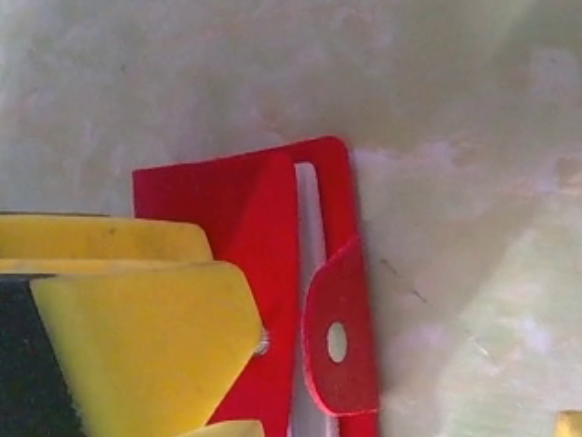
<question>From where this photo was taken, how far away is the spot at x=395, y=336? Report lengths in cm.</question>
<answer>About 20.2 centimeters.</answer>
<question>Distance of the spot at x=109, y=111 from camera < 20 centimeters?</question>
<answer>No.</answer>
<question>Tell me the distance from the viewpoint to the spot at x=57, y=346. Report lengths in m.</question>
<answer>About 0.098 meters.</answer>
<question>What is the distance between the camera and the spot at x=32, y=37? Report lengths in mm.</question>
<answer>About 302 millimeters.</answer>
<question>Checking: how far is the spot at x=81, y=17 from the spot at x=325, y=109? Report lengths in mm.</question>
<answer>About 121 millimeters.</answer>
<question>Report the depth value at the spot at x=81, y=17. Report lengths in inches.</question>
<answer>About 11.1 inches.</answer>
